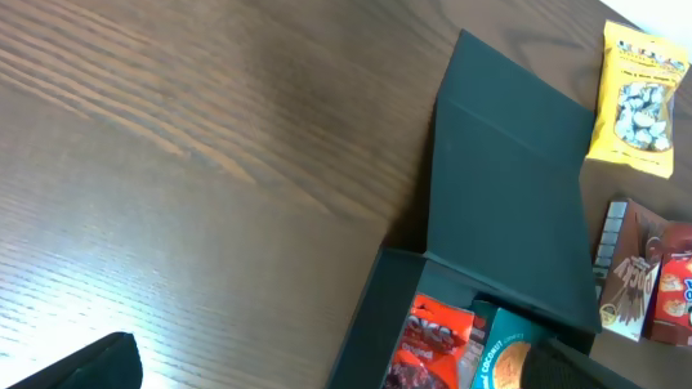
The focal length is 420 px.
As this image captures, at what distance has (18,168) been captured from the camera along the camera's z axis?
0.301 metres

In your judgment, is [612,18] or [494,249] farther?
[612,18]

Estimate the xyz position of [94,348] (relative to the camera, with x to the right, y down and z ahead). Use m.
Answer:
(-0.050, 0.031, 0.079)

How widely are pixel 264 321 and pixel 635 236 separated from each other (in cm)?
42.6

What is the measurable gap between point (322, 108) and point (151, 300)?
222mm

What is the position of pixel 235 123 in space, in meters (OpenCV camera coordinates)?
(-0.096, -0.061, 0.359)

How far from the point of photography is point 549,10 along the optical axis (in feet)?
1.596

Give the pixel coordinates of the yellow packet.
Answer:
(638,98)

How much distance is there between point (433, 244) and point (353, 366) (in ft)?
0.423

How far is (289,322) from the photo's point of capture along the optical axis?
370mm

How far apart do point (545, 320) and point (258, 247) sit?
0.284 m

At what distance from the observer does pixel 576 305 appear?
1.268 ft

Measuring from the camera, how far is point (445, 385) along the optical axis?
14.54 inches

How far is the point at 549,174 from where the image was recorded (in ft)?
1.511

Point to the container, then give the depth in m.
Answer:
[356, 349], 0.366 m

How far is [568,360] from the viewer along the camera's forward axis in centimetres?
7.9

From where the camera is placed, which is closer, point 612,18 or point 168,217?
point 168,217

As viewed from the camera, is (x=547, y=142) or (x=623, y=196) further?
(x=623, y=196)

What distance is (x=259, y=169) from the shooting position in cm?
36.5
